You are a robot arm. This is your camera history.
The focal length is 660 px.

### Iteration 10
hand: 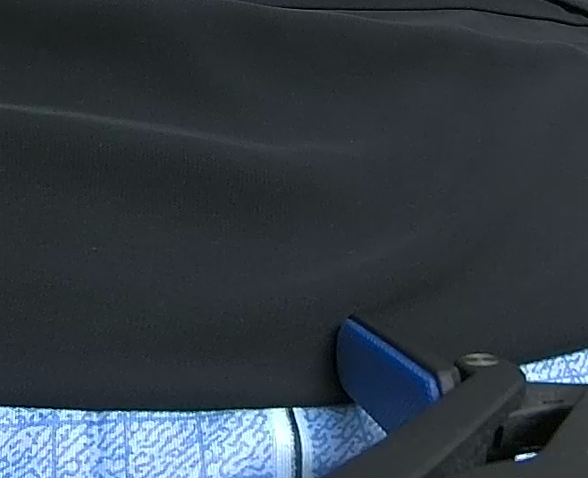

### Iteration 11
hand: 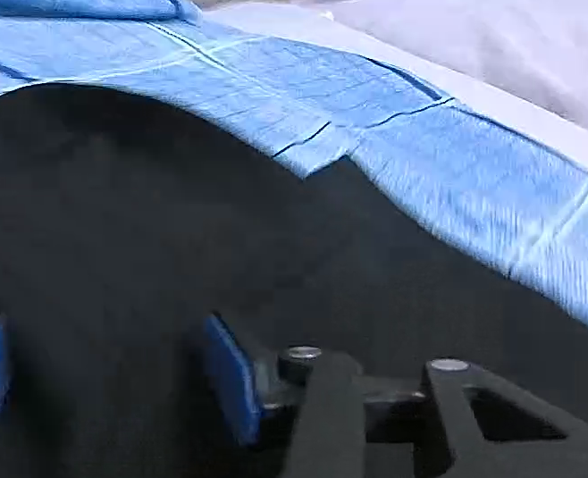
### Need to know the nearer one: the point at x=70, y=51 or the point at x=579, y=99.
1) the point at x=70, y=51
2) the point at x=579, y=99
1

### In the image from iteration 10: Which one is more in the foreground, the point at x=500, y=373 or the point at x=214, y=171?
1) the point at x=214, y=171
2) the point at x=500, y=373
2

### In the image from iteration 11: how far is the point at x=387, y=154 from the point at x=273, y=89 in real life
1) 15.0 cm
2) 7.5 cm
2

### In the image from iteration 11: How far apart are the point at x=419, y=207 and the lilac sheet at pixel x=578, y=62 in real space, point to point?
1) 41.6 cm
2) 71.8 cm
1

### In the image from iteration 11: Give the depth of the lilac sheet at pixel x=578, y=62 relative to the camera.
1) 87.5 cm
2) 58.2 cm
2

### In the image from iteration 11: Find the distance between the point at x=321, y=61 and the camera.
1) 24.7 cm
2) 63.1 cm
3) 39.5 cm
3

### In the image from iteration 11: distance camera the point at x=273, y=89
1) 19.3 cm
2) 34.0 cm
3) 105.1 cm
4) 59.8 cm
2

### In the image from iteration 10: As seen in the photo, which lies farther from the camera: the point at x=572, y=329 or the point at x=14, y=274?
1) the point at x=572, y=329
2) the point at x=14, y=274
1

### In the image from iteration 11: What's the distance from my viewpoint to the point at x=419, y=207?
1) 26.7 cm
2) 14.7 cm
1

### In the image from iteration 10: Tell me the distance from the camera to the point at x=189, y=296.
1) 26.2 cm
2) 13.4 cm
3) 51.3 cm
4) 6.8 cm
2

